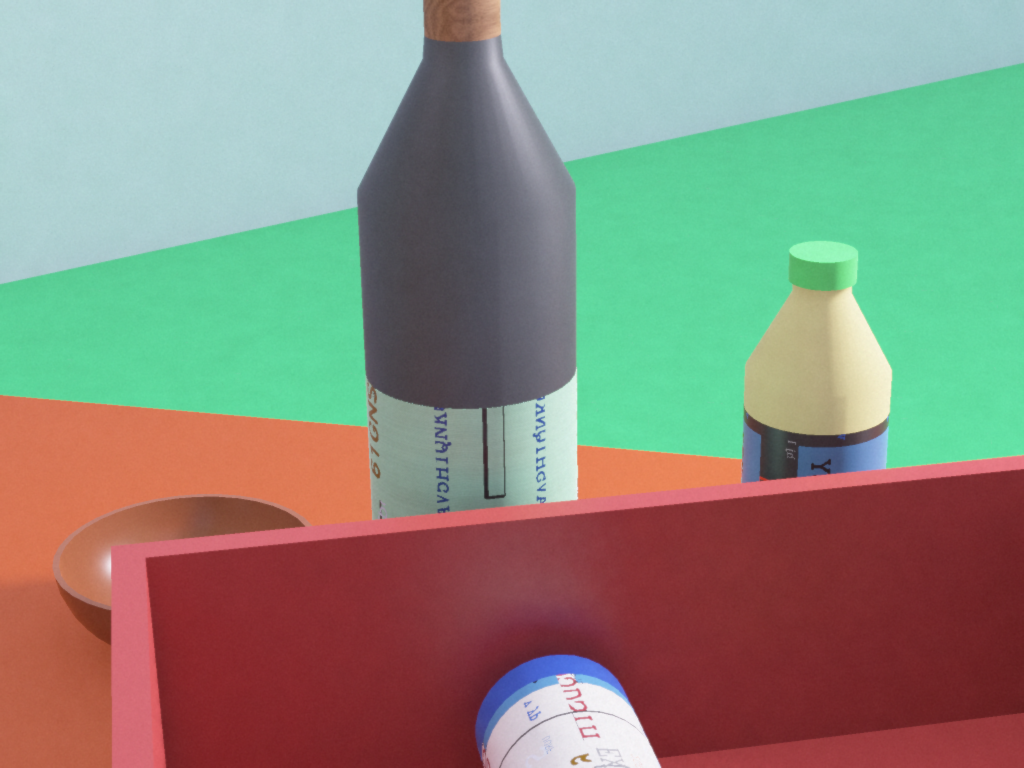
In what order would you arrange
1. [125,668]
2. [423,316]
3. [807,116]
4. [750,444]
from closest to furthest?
[125,668] < [423,316] < [750,444] < [807,116]

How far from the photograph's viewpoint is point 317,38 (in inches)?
141.06

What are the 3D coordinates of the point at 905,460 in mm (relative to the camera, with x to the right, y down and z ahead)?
(536, 104, 2618)

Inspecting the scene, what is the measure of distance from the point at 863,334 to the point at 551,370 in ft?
0.525

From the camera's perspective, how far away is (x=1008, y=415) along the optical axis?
2754 mm

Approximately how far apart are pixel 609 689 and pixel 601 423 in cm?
200.9

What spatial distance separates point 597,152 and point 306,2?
79.3 centimetres

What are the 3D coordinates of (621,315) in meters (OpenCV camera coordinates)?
(0.180, -0.113, 3.161)

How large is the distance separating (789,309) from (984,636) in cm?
16.4

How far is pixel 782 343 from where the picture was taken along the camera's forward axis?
0.849 metres

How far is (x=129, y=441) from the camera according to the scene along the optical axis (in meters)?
1.121

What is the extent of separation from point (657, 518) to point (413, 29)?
119.80 inches

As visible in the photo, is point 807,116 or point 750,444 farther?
point 807,116

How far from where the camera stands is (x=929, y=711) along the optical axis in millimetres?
820

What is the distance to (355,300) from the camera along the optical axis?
10.659 feet

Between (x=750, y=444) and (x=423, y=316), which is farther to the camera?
(x=750, y=444)

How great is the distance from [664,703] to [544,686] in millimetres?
76

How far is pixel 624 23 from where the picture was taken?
4.004 meters

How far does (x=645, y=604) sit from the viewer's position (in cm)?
77.3

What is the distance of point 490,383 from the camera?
2.486 ft

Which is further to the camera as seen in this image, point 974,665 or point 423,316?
point 974,665

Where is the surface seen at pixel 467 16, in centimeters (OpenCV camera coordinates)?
(-1.7, -14.0, 73.1)

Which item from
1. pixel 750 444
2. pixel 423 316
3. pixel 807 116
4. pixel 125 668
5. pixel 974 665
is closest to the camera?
pixel 125 668
